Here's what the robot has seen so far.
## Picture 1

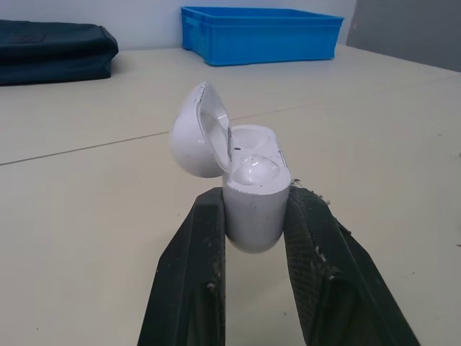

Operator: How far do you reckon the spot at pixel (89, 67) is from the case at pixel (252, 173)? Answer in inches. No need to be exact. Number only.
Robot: 16
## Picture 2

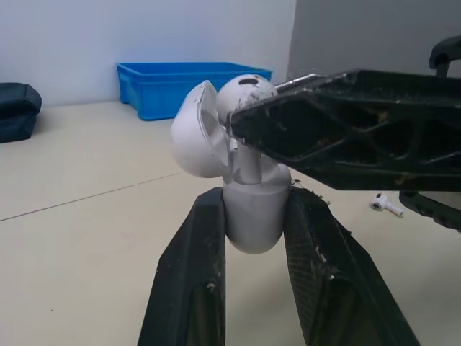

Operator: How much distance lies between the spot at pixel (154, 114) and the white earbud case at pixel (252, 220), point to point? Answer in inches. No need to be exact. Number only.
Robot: 18
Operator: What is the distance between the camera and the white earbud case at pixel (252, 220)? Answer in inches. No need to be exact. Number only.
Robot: 3
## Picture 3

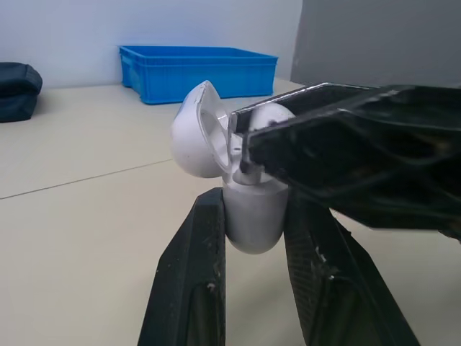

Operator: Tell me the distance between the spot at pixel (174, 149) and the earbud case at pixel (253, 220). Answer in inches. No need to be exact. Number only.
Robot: 1
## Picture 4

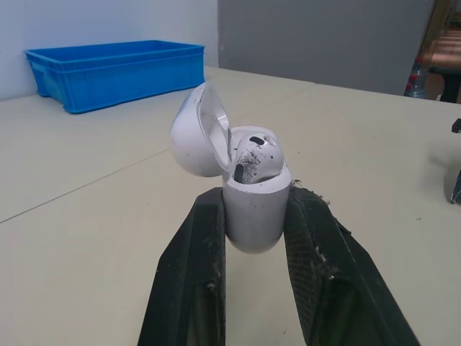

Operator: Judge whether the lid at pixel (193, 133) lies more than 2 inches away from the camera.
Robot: Yes.
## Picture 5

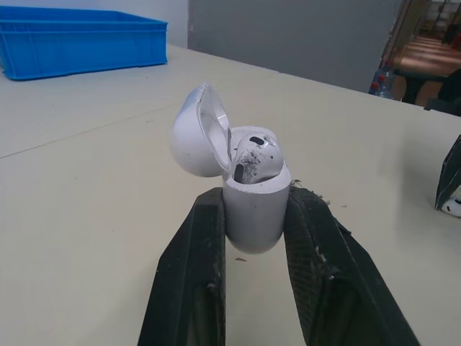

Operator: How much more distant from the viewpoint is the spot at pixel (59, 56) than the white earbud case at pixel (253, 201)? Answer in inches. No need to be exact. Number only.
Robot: 14
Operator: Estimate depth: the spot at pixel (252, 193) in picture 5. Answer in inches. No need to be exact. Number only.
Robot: 3
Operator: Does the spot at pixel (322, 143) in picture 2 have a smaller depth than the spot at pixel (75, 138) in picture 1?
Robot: Yes.
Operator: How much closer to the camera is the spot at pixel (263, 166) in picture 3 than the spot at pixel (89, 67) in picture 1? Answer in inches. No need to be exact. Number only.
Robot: 13
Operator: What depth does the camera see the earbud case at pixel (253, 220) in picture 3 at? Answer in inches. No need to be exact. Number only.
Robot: 3
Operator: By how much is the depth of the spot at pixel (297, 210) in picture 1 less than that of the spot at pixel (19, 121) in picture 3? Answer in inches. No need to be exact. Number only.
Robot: 12
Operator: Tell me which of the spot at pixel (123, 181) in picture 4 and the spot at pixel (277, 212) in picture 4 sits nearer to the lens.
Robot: spot at pixel (277, 212) in picture 4
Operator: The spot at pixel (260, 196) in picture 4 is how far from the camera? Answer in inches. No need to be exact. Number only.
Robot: 3
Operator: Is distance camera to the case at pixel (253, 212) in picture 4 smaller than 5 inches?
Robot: Yes.
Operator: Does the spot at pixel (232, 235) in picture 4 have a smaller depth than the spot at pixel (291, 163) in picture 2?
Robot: No.
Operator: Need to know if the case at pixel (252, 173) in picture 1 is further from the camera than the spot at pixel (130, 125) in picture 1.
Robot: No.
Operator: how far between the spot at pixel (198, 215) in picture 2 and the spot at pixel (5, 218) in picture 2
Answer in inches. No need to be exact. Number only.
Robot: 10
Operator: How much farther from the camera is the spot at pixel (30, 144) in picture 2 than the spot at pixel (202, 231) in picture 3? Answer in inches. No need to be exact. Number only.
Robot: 13
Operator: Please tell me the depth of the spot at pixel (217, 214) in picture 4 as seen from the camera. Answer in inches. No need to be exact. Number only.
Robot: 3
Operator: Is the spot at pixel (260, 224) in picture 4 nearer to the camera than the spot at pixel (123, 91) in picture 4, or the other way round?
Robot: spot at pixel (260, 224) in picture 4
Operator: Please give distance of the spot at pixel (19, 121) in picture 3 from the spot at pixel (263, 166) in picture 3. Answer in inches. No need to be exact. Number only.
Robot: 18
